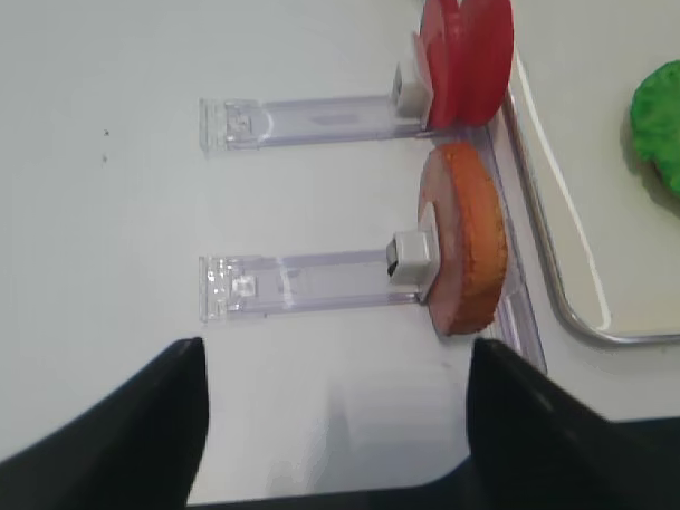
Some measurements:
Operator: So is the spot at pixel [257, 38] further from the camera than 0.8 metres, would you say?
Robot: No
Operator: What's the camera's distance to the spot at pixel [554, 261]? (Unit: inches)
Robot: 12.8 inches
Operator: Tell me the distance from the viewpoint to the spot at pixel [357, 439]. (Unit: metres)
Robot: 0.287 metres
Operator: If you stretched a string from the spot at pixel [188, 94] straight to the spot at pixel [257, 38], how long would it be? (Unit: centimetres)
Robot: 6.7 centimetres
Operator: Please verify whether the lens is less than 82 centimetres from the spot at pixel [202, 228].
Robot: Yes
